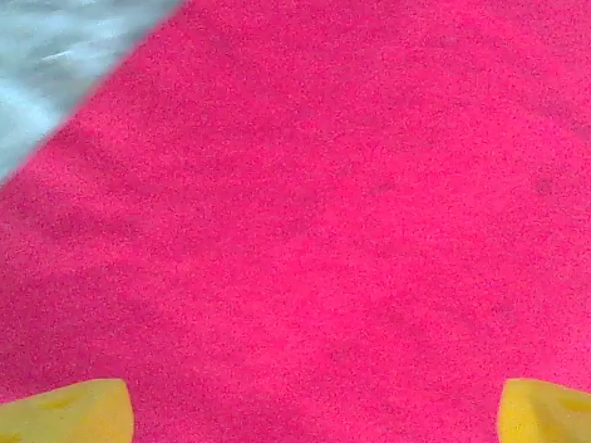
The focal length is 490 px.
How far must the jaws travel forward to reach the level of the red cloth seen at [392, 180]? 172 mm from the fingertips.
Determine if the red cloth is positioned left of the end effector. True or false? False.
